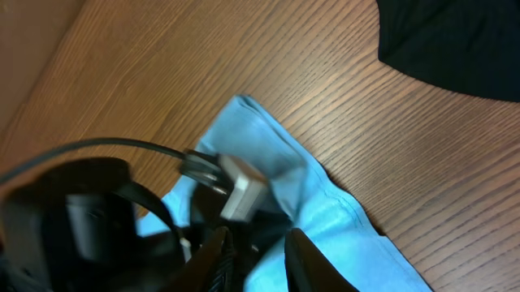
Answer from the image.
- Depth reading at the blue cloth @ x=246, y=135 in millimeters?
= 343
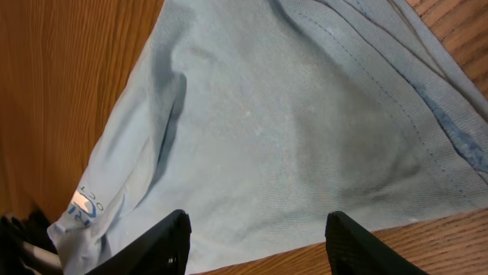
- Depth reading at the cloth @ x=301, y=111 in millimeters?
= 149
